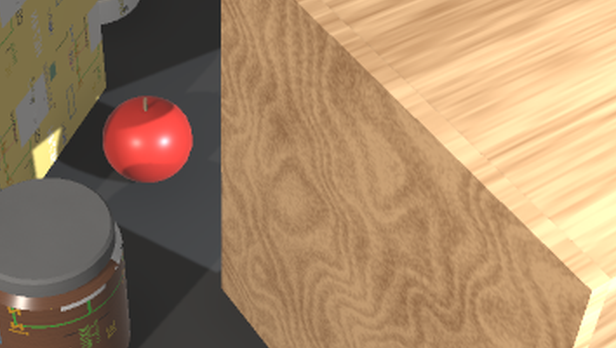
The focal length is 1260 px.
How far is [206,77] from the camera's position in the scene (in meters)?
0.98

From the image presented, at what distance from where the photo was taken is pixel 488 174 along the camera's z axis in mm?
518

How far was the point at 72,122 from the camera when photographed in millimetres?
919

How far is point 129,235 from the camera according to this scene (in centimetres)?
86.4

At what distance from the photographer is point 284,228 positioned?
70.9 centimetres
